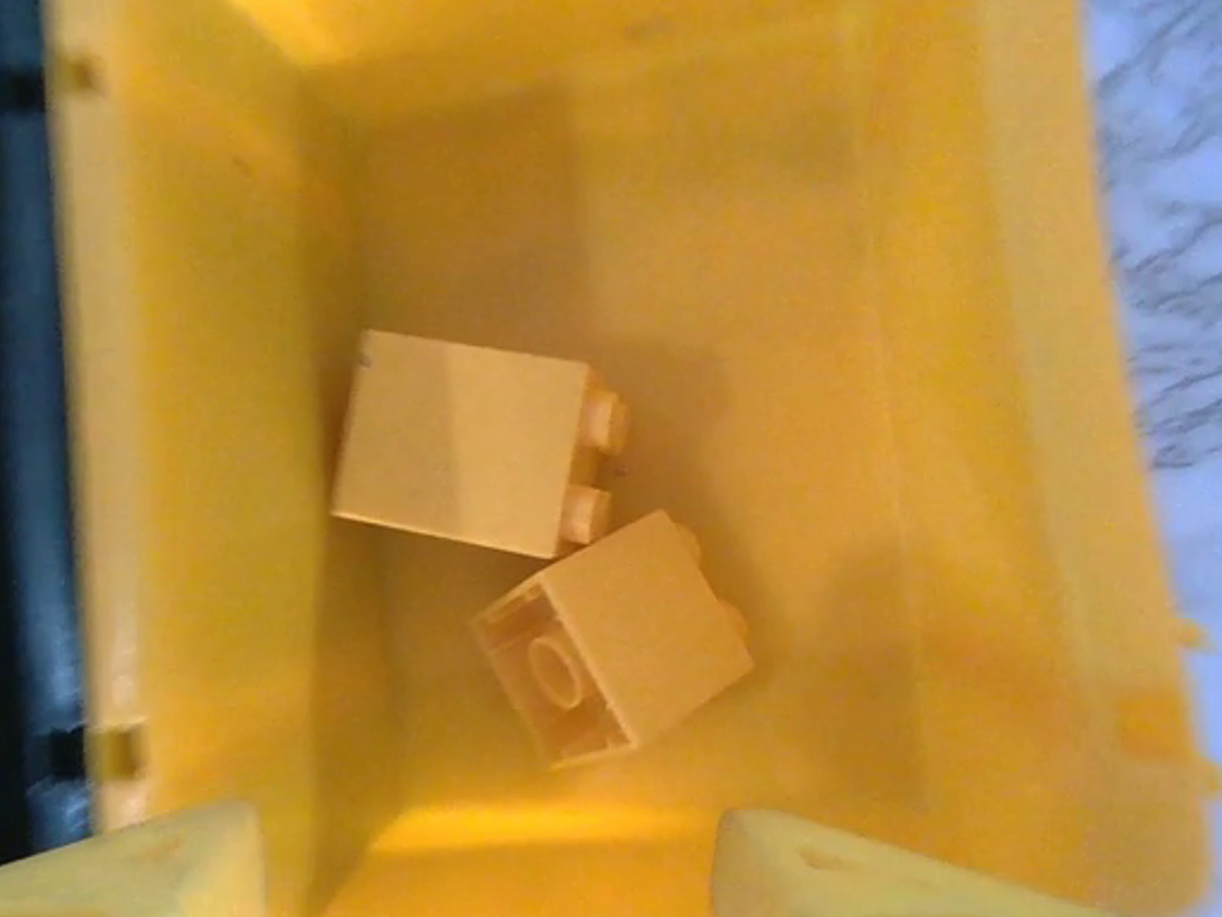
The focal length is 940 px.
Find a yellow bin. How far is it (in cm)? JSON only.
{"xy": [912, 392], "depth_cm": 14.9}
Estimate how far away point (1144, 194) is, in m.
0.16
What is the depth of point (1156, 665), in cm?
9.1
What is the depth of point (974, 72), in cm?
10.0
